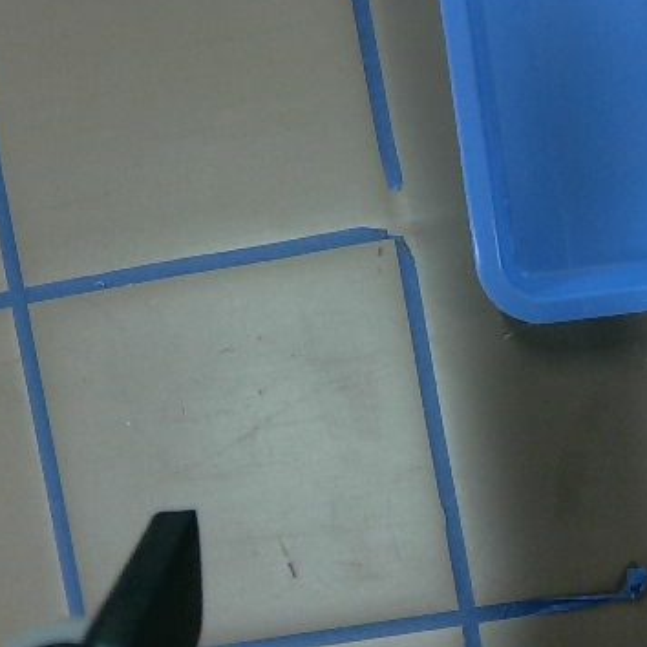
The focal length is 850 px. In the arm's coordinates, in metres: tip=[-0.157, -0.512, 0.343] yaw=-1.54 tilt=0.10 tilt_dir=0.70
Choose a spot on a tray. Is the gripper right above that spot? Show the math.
Tray: at (466, 137)
Going straight down, the gripper lands at: (453, 290)
Offset right in the picture ≈ 0.007 m
Offset up in the picture ≈ 0.090 m
Picture right, in the arm's axes = (cos(yaw), sin(yaw)) = (cos(-1.54), sin(-1.54)) = (0.031, -1.000)
Picture up, in the arm's axes = (-sin(yaw), cos(yaw)) = (1.000, 0.031)
Move = offset right × picture right + offset up × picture up = 0.007 × (0.031, -1.000) + 0.090 × (1.000, 0.031) = (0.090, -0.004) m
Target = tip + move = (-0.157, -0.512) + (0.090, -0.004) = (-0.067, -0.516) m
Distance to move = √(0.090² + (-0.004)²) = 0.090 m
Lined up (within 0.02 m)? 0.090 ≥ 0.02, so no
